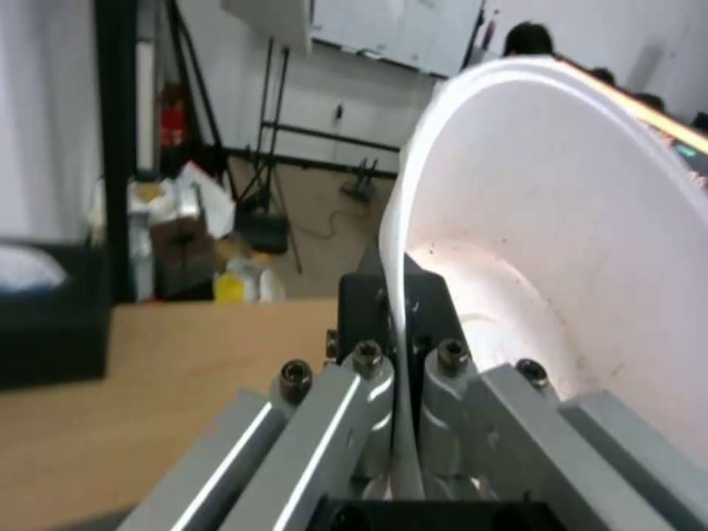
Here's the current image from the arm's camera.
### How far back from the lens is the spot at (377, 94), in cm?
309.6 centimeters

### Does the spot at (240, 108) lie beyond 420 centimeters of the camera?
No

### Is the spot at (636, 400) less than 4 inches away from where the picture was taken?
No

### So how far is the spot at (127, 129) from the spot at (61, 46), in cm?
13.9 centimeters

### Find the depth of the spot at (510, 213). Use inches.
9.1 inches

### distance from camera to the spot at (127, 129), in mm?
599 millimeters

